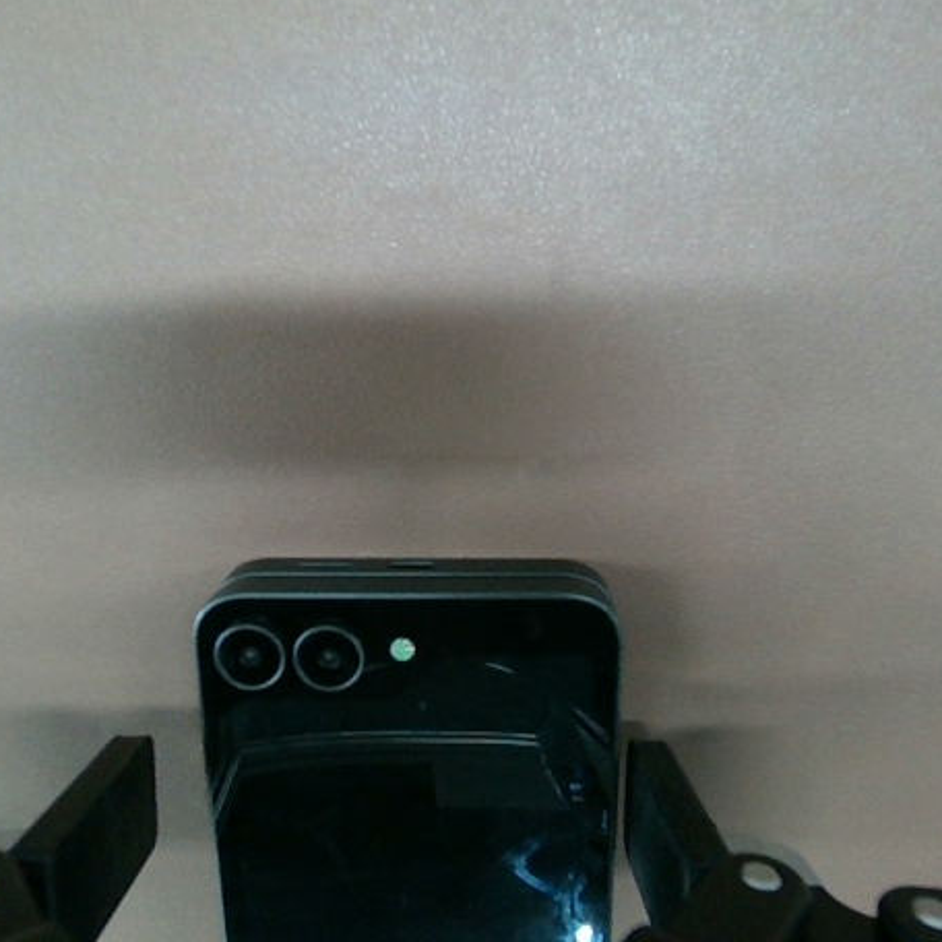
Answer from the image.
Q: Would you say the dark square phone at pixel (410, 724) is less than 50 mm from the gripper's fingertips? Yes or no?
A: Yes.
